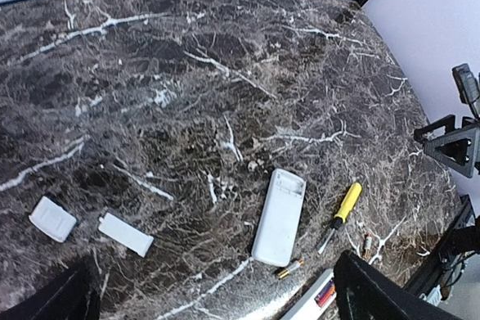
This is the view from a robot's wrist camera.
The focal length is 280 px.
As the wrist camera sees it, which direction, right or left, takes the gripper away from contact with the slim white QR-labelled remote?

left

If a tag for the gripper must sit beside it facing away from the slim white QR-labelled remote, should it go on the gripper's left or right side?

left

